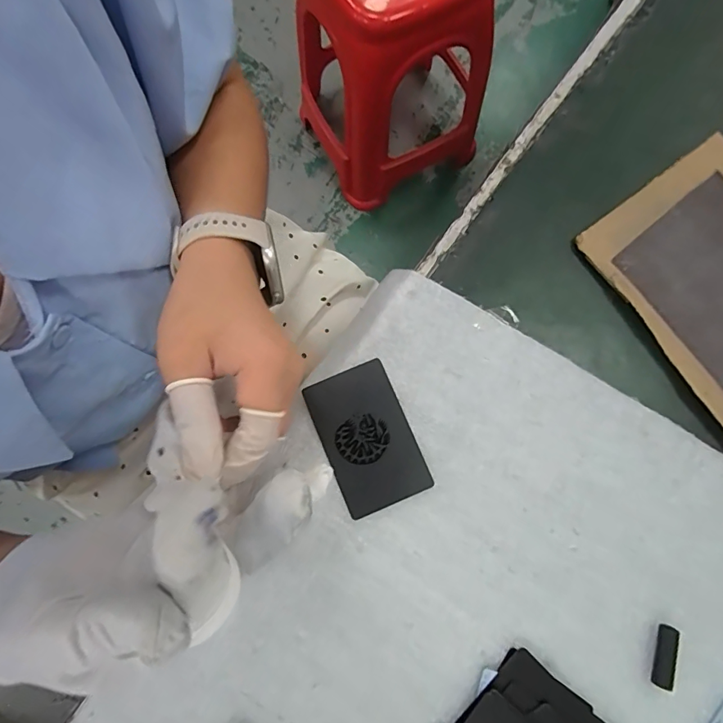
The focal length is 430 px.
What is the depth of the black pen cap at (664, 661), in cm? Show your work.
Endpoints: (670, 625), (661, 689)
Actual size ≈ 3.5 cm
Apparent size = √((670 − 661)² + (689 − 625)²) = 65 px
Distance = focal length × actual size ÷ apparent size = 430 × 3.5 ÷ 65 = 23.2 cm
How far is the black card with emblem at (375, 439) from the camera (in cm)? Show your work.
Endpoints: (338, 373), (394, 504)
Actual size ≈ 8.8 cm
Apparent size = √((394 − 338)² + (504 − 373)²) = 142 px
Distance = focal length × actual size ÷ apparent size = 430 × 8.8 ÷ 142 = 26.6 cm
